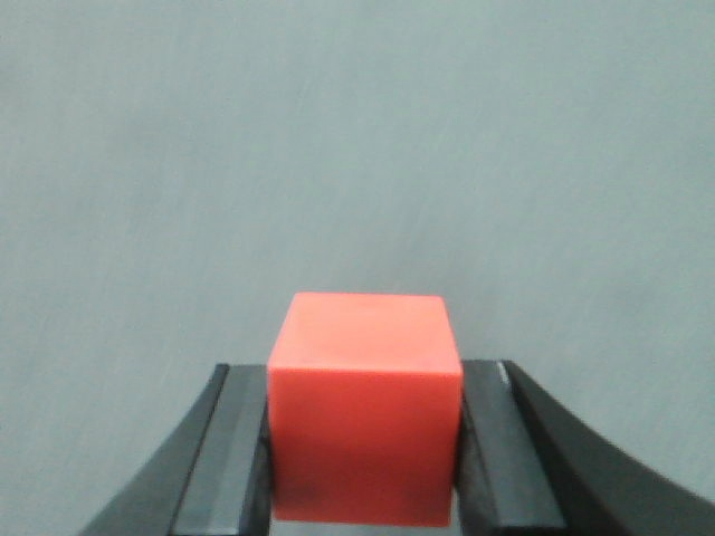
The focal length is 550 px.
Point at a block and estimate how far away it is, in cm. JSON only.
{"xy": [365, 365], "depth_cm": 9.6}
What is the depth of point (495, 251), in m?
0.37
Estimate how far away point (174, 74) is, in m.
0.48
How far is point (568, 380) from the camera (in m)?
0.32
